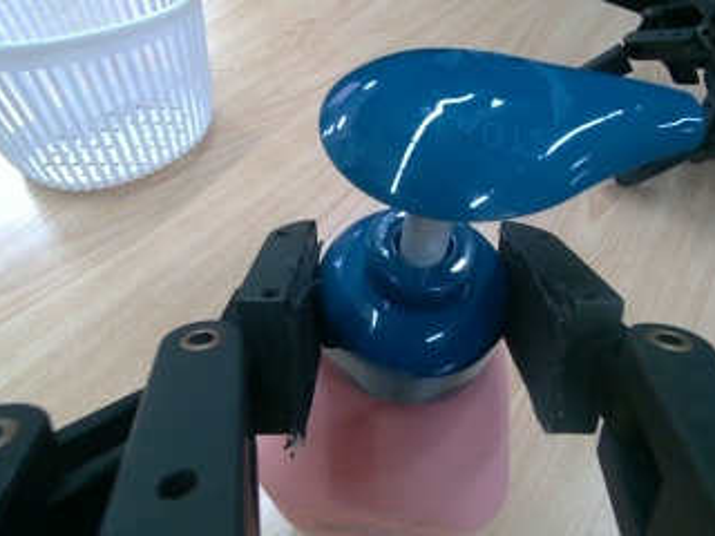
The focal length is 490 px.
Find the pink pump bottle and give the pixel.
[396, 458]
